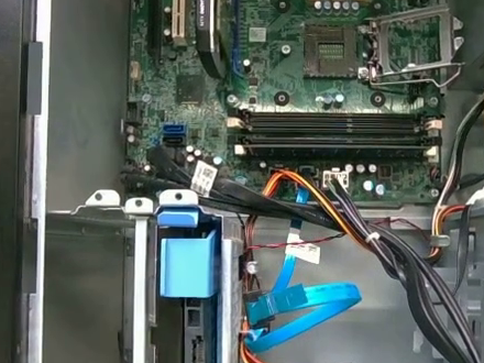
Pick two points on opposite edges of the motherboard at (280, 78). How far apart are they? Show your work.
Physical span ≈ 23.9 cm
Edge pixels: (130, 72), (443, 85)
Span in pixels = sqrt((443 - 130)^2 + (85 - 72)^2) = 313 px
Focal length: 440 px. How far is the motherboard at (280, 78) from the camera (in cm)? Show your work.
Depth = focal length * physical span / span in pixels = 440 * 23.9 / 313 = 33.6 cm
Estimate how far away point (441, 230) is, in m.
0.320
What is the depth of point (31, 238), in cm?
18.2
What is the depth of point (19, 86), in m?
0.179
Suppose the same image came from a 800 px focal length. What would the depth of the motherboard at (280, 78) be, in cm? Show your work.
Depth = focal length * physical span / span in pixels = 800 * 23.9 / 313 = 61.1 cm
